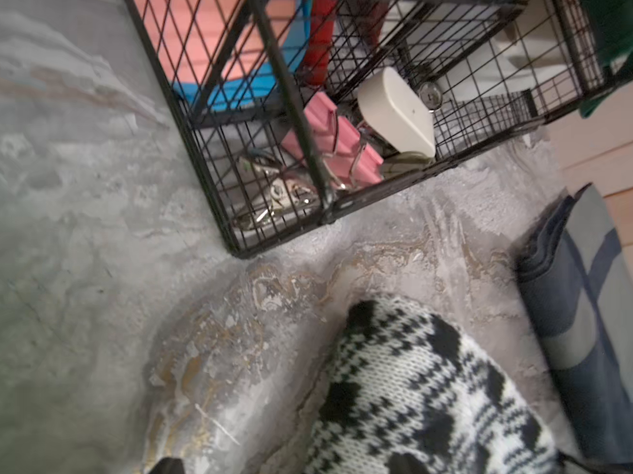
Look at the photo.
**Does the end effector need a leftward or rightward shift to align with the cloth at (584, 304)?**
Right.

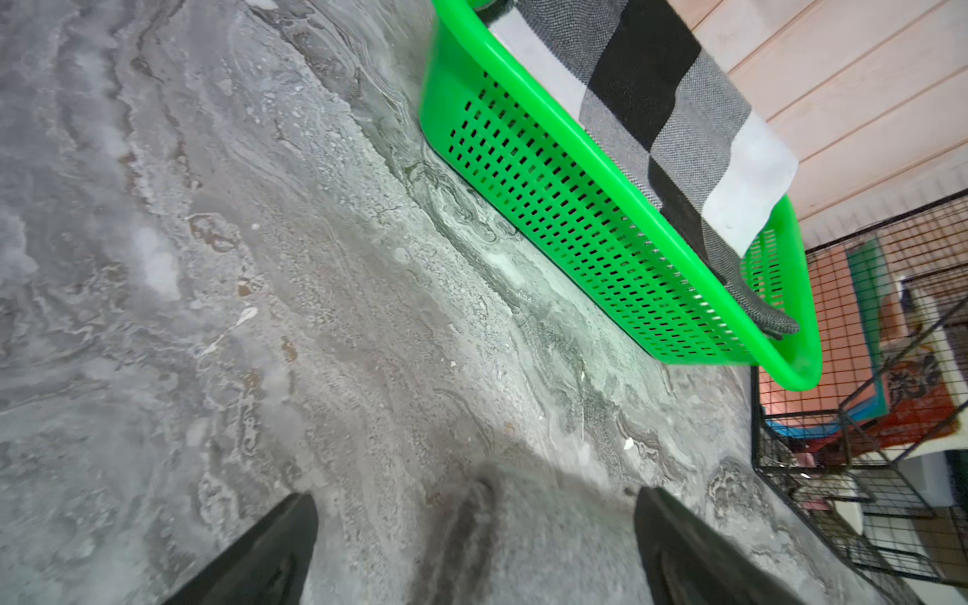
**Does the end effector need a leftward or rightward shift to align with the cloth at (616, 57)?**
Right.

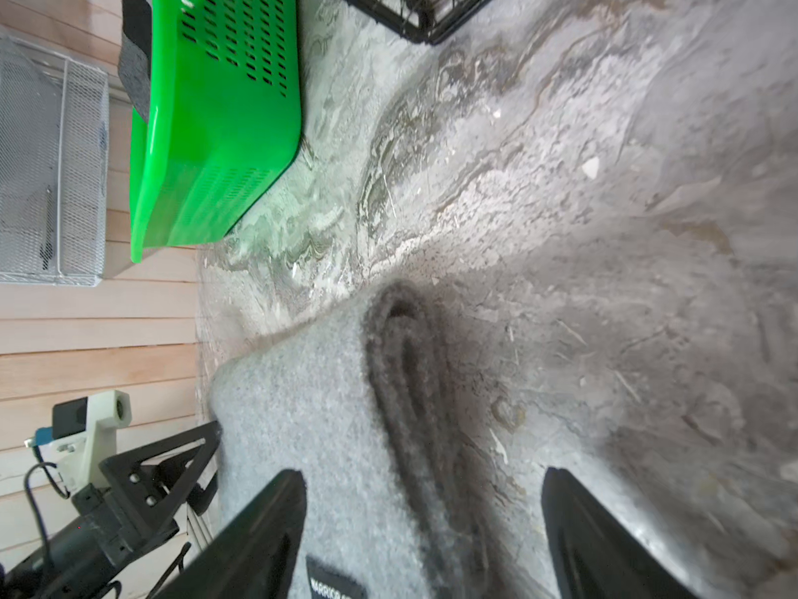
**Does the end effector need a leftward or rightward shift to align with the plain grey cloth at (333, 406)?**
Left.

